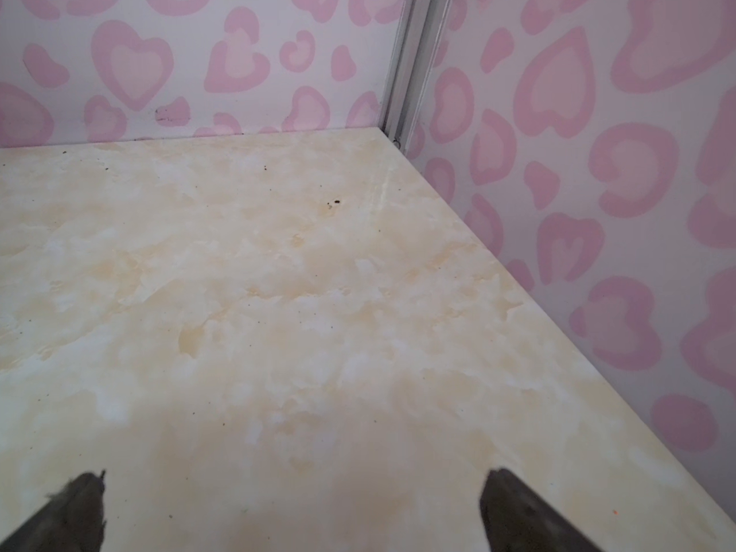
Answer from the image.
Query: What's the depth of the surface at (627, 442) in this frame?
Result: 24 cm
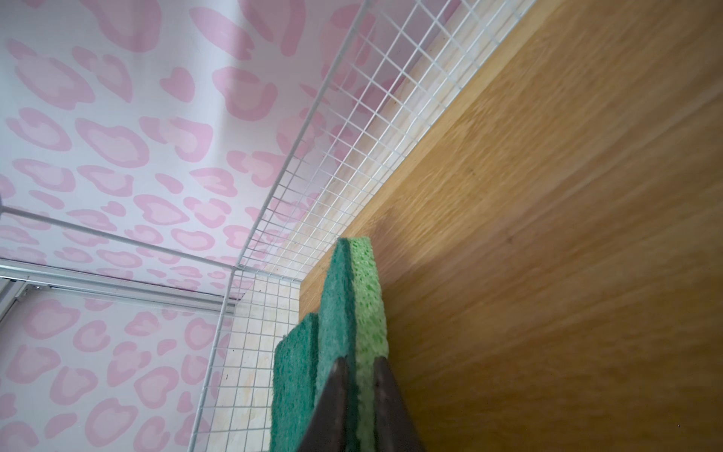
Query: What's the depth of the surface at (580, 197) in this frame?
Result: 9 cm
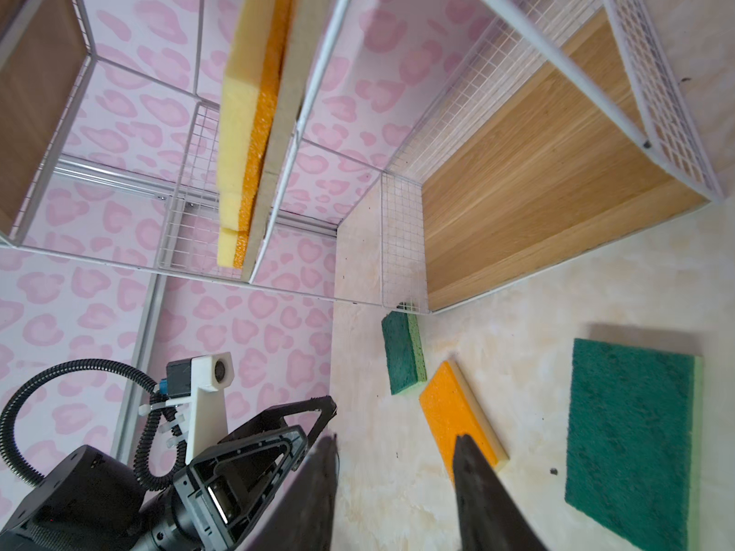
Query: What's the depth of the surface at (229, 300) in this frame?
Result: 81 cm
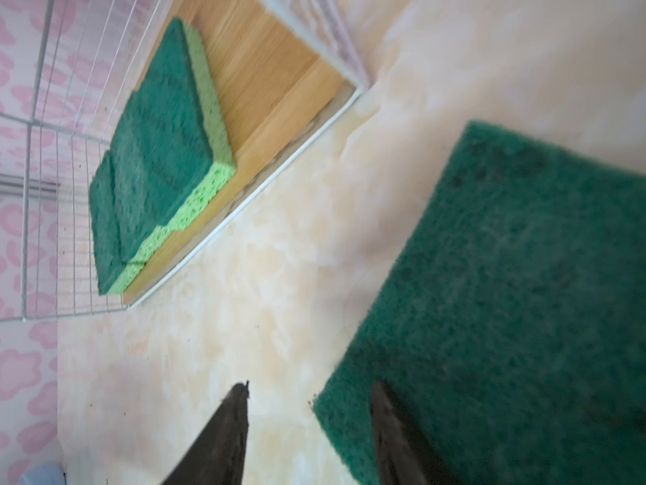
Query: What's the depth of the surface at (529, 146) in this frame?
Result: 8 cm
